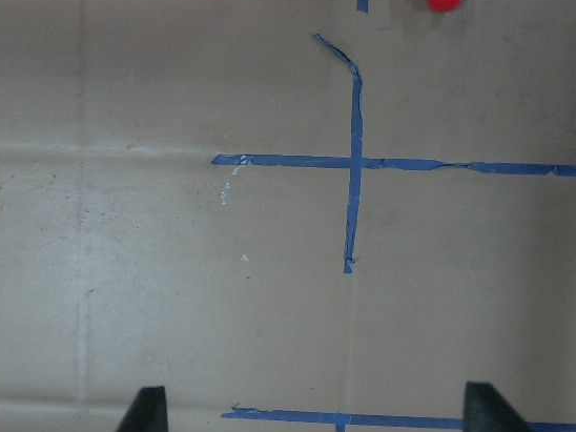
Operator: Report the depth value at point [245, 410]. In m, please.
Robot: Approximately 0.459 meters.
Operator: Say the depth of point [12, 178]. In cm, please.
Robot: That's 44.8 centimeters.
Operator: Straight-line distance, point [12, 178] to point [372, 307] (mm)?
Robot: Straight line: 355 millimeters.
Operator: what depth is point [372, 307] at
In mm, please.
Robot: 454 millimeters.
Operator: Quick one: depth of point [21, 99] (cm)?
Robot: 44.4 centimeters or so.
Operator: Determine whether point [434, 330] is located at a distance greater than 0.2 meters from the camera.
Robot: Yes.
